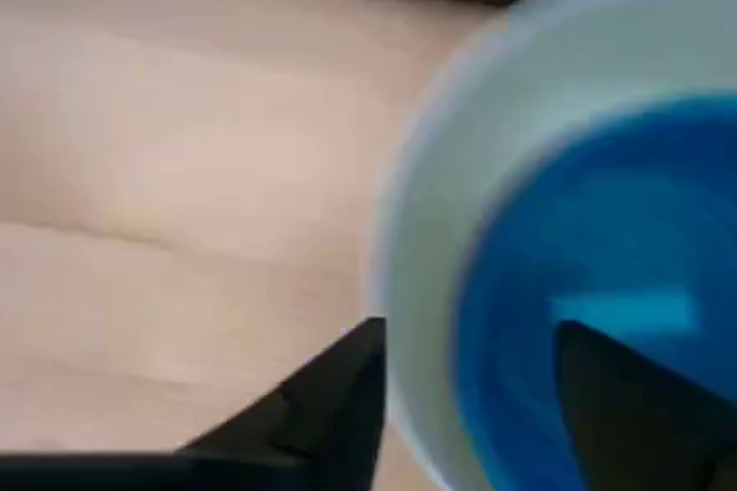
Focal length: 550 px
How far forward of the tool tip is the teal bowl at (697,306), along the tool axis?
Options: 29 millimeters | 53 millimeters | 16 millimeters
53 millimeters
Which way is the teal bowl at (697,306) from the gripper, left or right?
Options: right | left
right
